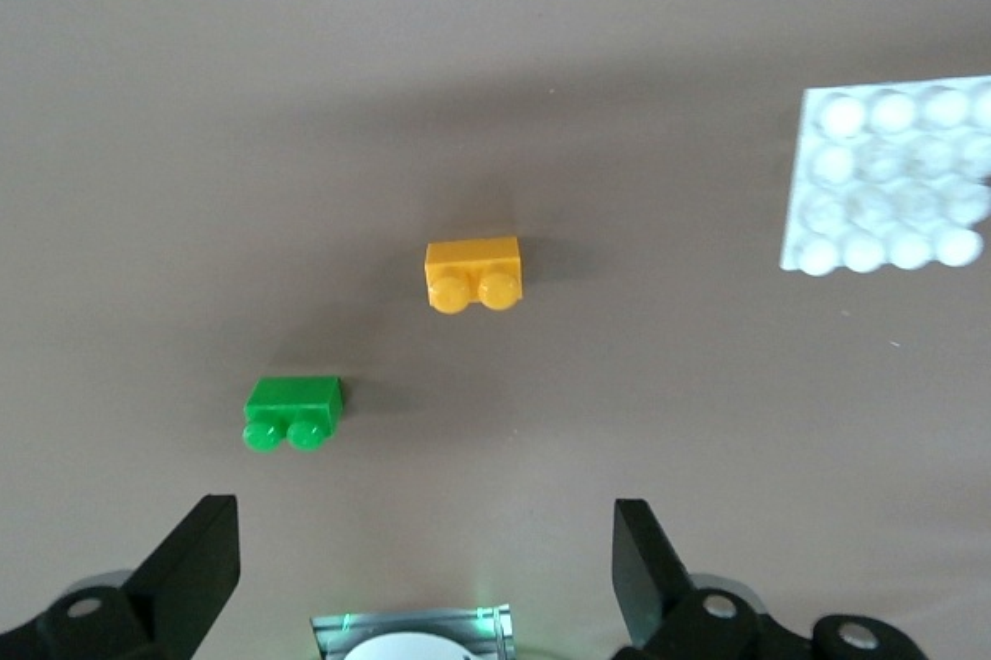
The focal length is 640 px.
After the yellow block at pixel (x=474, y=275) and the green brick at pixel (x=295, y=413) trade places, the green brick at pixel (x=295, y=413) ends up on which side of where it started in the image, left or right?
Options: right | left
right

Scanning the photo bottom row first and moving up, which gets encountered later, the green brick at pixel (x=295, y=413) or the yellow block at pixel (x=474, y=275)?
Options: the green brick | the yellow block
the yellow block

Turned upside down by a half turn, would the image show the green brick at pixel (x=295, y=413) in its right half?
Options: no | yes
yes

